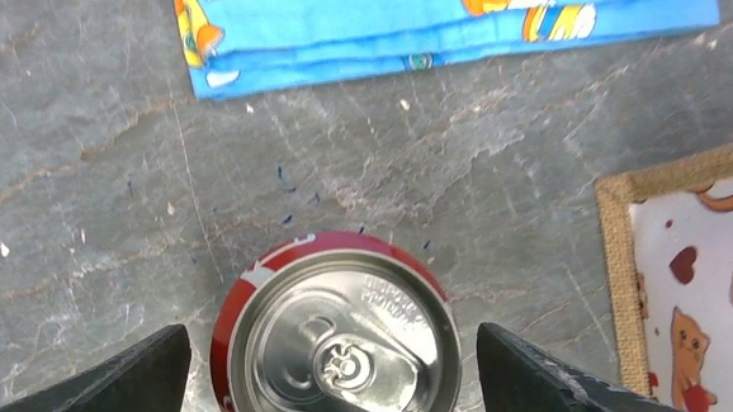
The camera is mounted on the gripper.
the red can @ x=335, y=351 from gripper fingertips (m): 0.037
